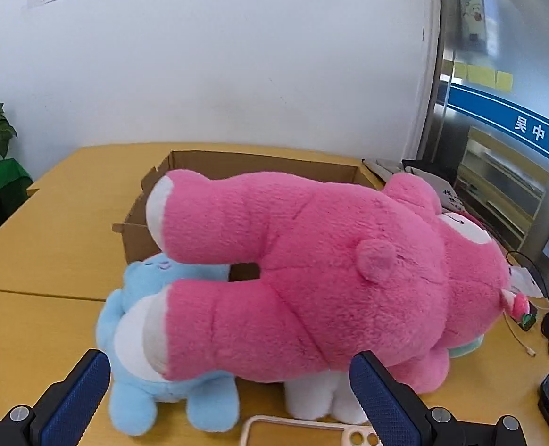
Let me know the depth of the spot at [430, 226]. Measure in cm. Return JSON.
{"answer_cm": 23.0}

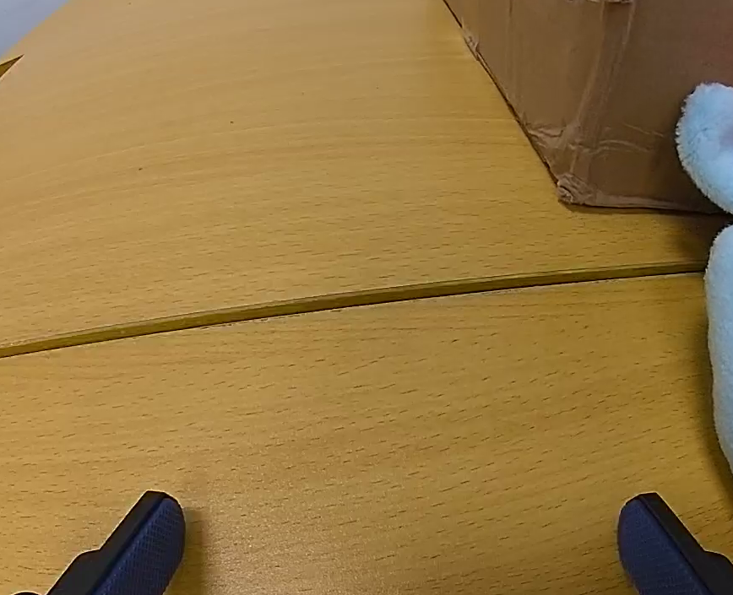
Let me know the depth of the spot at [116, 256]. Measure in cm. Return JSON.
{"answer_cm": 18.4}

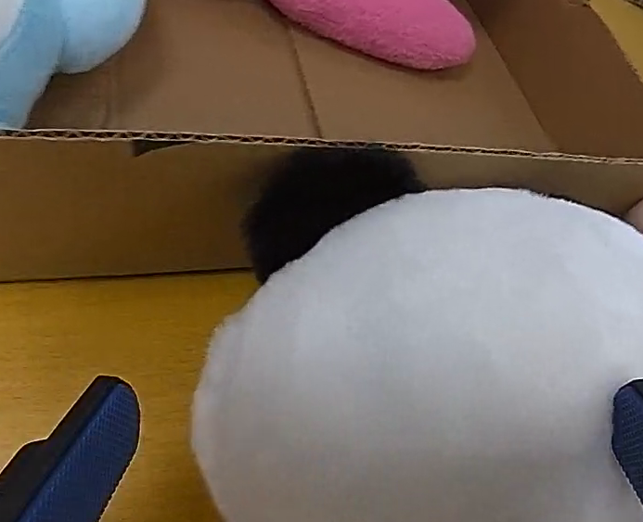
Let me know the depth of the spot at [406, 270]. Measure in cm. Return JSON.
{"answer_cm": 12.5}

